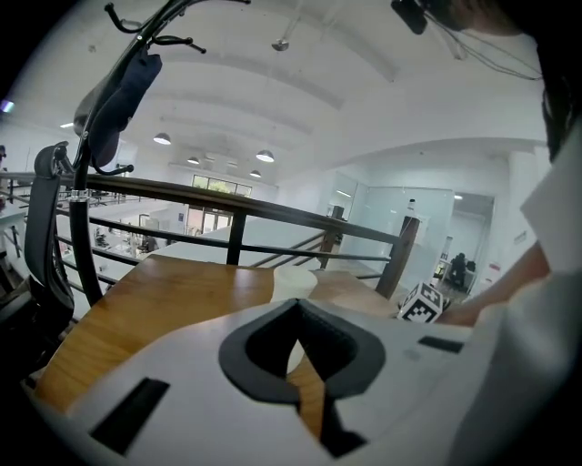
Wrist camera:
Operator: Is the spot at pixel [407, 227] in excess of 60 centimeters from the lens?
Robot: yes
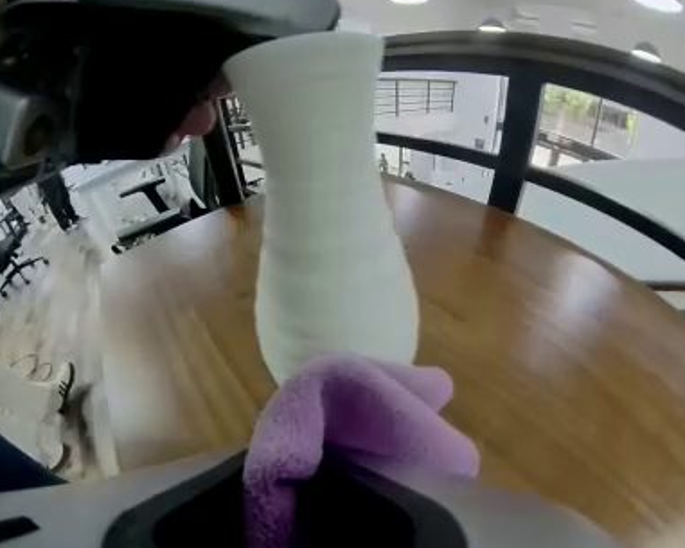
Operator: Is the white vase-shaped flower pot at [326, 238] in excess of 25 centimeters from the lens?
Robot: no
